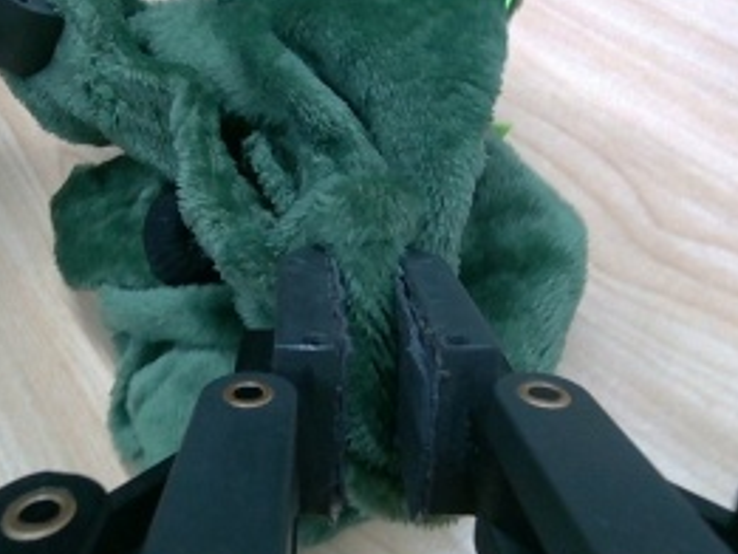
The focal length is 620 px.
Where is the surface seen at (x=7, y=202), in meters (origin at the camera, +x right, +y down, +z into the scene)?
(-0.135, -0.028, 0.216)

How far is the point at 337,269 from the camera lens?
0.094 m

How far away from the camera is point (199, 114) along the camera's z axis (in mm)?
116

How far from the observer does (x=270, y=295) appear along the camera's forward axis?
3.78 inches

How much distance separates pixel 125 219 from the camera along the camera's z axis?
15.9 centimetres

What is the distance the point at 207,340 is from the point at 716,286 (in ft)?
0.467

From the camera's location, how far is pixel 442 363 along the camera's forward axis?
0.242 feet

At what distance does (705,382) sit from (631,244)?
0.044m

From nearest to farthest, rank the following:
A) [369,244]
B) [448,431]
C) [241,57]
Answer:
[448,431] < [369,244] < [241,57]

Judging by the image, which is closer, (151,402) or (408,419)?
(408,419)

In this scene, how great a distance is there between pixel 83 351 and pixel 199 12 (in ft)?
0.346

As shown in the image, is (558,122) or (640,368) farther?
(558,122)

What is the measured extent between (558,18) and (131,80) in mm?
183

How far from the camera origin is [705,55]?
0.763ft

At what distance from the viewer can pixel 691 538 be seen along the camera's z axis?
0.051 meters

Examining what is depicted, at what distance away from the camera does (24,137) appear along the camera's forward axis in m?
0.234

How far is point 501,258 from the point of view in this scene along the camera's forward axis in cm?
14.7

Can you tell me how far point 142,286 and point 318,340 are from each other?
0.270 feet

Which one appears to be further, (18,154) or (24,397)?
(18,154)

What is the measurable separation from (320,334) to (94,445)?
11.8 cm

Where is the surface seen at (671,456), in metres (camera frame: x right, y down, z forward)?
(0.072, 0.043, 0.158)

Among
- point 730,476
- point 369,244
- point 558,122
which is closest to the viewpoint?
point 369,244

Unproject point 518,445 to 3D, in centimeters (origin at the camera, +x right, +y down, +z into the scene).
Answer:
(1.5, 1.7, 6.3)
